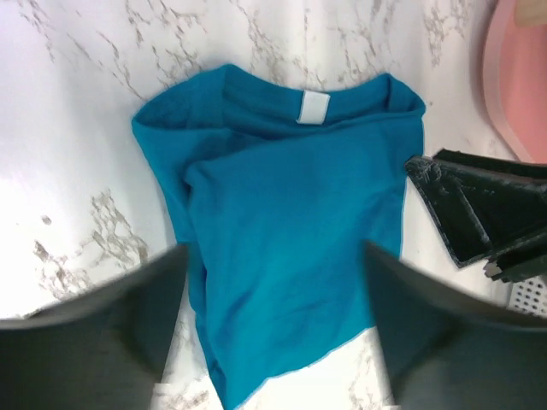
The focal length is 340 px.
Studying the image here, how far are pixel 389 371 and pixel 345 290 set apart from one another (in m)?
0.19

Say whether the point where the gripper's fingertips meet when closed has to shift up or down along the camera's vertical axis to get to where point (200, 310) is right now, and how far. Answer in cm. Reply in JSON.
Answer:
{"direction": "down", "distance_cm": 5.5}

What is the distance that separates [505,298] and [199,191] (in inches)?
21.66

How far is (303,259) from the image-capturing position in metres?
0.26

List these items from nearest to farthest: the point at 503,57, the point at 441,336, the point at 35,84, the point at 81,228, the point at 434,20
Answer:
the point at 441,336 < the point at 35,84 < the point at 81,228 < the point at 434,20 < the point at 503,57

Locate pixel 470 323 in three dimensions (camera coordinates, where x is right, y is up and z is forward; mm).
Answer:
(38, -23, 66)

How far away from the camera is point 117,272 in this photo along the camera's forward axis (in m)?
0.22

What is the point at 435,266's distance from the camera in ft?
1.33

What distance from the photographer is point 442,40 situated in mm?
321

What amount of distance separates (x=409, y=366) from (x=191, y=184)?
0.15m

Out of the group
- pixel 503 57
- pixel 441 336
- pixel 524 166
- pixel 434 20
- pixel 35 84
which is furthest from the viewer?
pixel 503 57

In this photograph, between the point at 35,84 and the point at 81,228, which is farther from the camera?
the point at 81,228

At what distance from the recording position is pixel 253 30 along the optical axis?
0.23 m

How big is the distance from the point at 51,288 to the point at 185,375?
12.3cm

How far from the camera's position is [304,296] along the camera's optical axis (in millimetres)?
276

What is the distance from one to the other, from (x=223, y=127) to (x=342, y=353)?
269 mm

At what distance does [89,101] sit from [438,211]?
0.23 meters

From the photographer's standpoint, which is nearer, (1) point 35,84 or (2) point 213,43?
(1) point 35,84

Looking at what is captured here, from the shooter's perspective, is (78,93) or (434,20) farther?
(434,20)

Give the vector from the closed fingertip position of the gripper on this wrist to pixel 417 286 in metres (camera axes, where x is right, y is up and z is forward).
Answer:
(0.041, -0.004, -0.054)

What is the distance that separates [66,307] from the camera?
7.7cm

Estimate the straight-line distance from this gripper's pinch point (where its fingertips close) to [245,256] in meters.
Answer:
0.07

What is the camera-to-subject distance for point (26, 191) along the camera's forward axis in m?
0.18

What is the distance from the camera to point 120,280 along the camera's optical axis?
98mm

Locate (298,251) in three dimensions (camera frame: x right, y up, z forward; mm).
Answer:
(15, -34, 249)

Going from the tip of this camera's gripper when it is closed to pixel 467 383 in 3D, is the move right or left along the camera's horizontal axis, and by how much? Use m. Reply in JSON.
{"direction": "right", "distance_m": 0.038}

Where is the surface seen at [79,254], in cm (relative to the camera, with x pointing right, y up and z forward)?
(-12.3, -3.0, 20.5)
